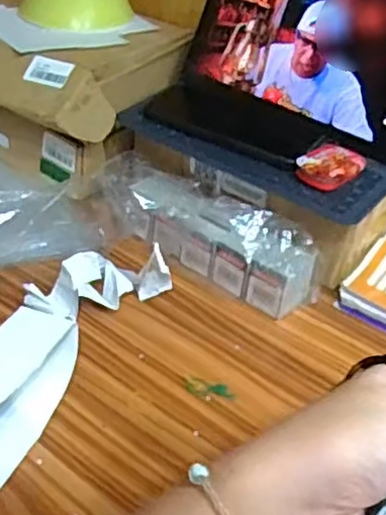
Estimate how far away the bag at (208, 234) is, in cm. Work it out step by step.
Opposite edges: (102, 170), (313, 289)
Real size ≈ 23.9 cm
Apparent size = √((313 − 102)² + (289 − 170)²) = 242 px
Focal length ≈ 690 px
Distance = focal length × real size / apparent size = 690 × 23.9 / 242 = 68.1 cm
